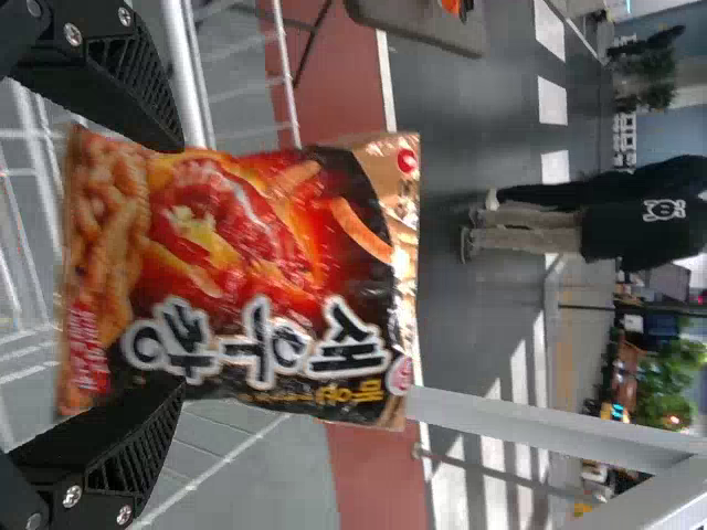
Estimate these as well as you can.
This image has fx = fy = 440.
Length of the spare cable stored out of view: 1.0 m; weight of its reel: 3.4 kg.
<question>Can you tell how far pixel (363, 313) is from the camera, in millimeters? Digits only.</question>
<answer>222</answer>
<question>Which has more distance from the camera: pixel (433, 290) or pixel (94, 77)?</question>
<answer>pixel (433, 290)</answer>
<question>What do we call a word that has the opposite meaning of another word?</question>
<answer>A word with the opposite meaning is called an antonym.</answer>
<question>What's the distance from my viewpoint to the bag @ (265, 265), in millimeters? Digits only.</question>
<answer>216</answer>
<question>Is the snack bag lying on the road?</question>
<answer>No, the gripper is holding it.</answer>
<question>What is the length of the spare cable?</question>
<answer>1.0 m</answer>
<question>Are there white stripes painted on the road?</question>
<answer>Yes, there are.</answer>
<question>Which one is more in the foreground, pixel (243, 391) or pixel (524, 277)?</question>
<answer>pixel (243, 391)</answer>
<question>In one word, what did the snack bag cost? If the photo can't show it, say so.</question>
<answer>Unknown</answer>
